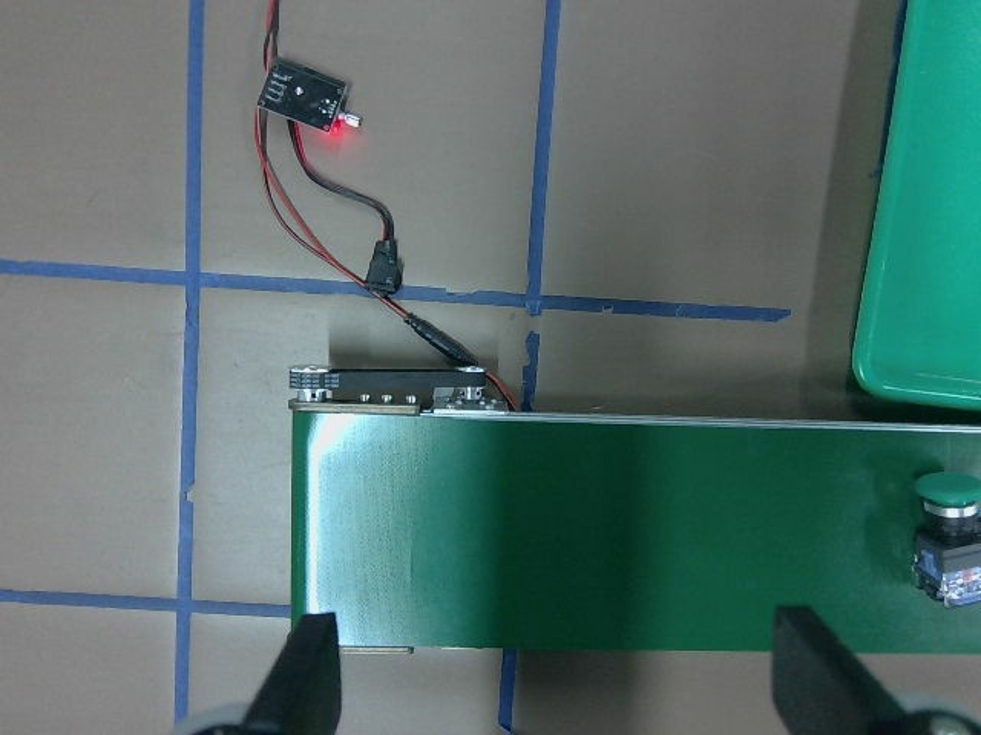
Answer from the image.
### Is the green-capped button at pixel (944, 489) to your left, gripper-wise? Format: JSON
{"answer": false}

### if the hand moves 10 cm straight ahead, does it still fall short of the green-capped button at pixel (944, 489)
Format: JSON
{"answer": true}

